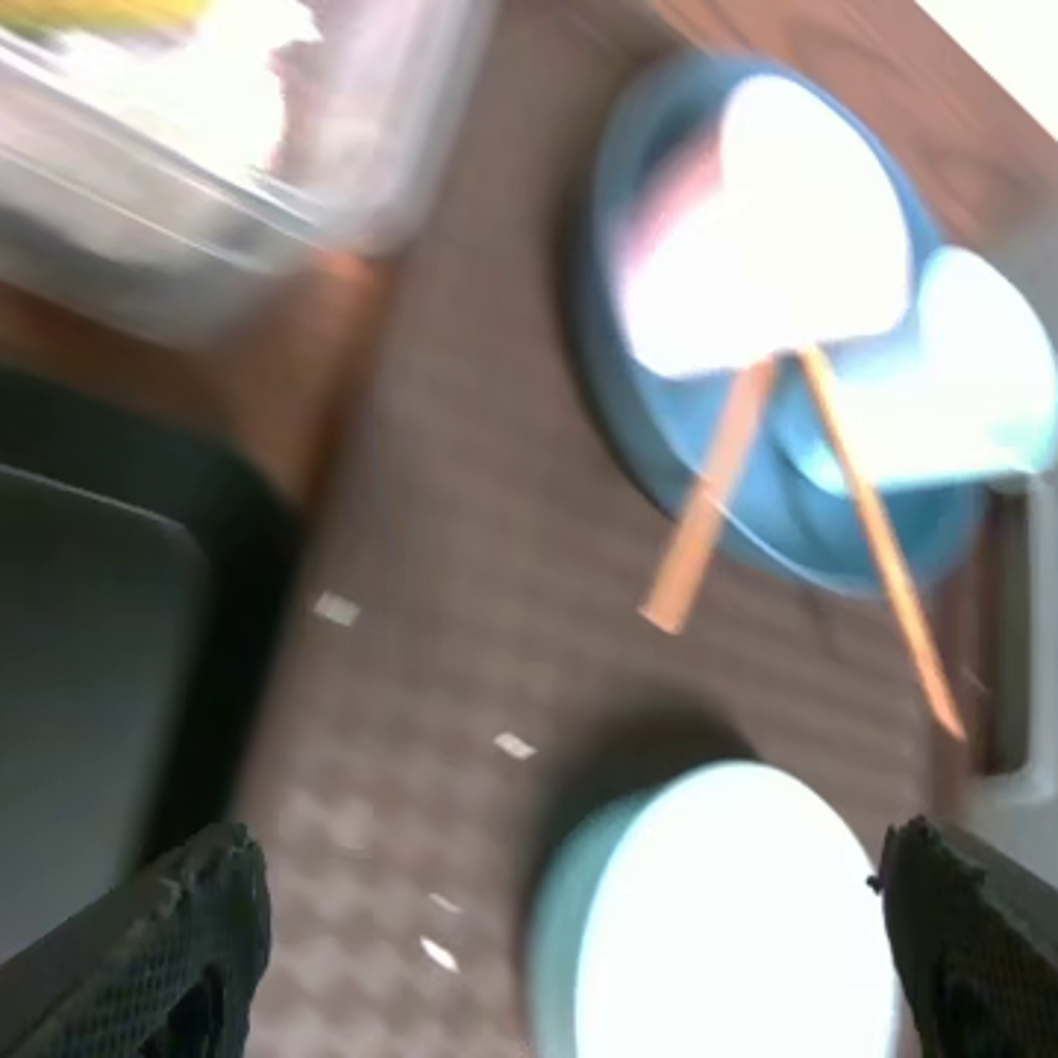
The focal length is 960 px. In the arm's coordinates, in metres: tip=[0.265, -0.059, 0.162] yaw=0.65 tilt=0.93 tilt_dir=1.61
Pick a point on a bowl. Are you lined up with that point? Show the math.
Bowl: pixel (724, 900)
Spot straight below the gripper: (130, 818)
Offset right in the picture ≈ 0.181 m
Offset up in the picture ≈ -0.027 m
Picture right, in the arm's axes = (cos(yaw), sin(yaw)) = (cos(0.65), sin(0.65)) = (0.796, 0.605)
Picture up, in the arm's axes = (-sin(yaw), cos(yaw)) = (-0.605, 0.796)
Move = offset right * picture right + offset up * picture up = 0.181 * (0.796, 0.605) + (-0.027) * (-0.605, 0.796) = (0.160, 0.088) m
Goal = tip + move = (0.265, -0.059) + (0.160, 0.088) = (0.425, 0.029) m
Length of the move = sqrt(0.160^2 + 0.088^2) = 0.183 m
Lined up (within 0.02 m)? 0.183 >= 0.02, so no
